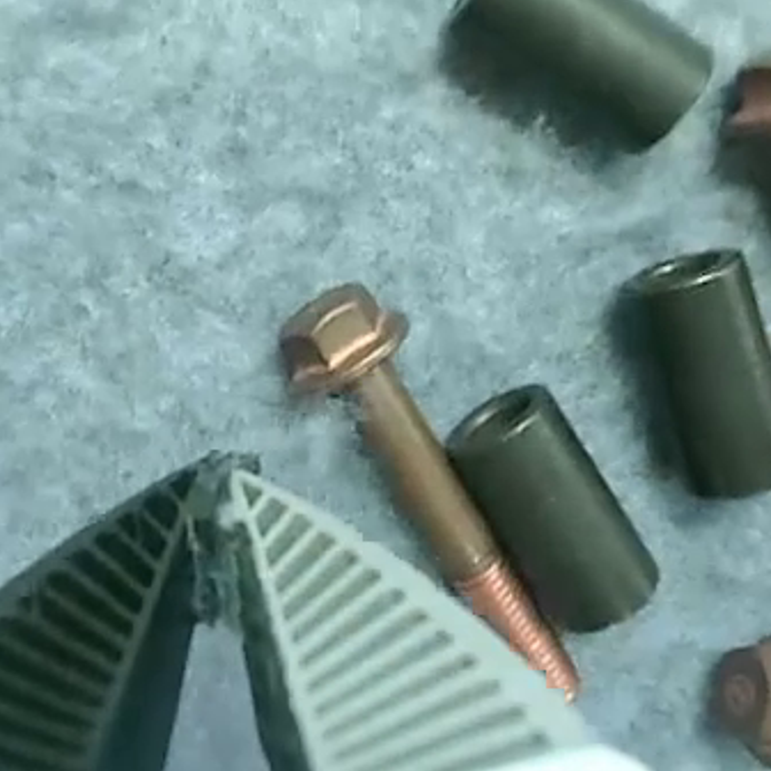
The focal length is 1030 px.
the sleeve physical width (metres) = 0.02
real length of the sleeve (metres) = 0.04
distance camera to the sleeve (metres) = 0.15
